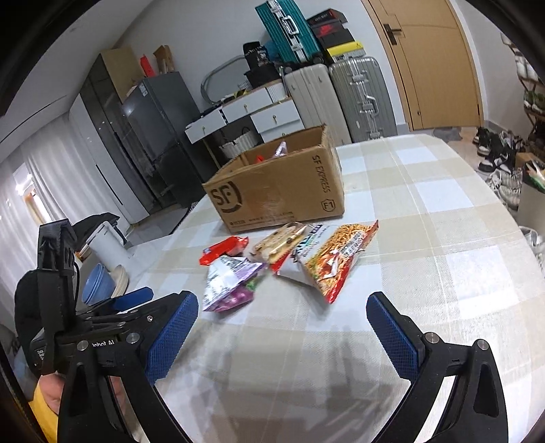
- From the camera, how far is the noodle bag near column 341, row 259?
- The range from the camera to the noodle bag near column 341, row 259 is 19.3 cm.
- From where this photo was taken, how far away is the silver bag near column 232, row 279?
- The silver bag near column 232, row 279 lies at roughly 23.6 cm from the camera.
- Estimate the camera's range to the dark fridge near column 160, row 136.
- Seen from the camera, the dark fridge near column 160, row 136 lies at a depth of 180.0 cm.
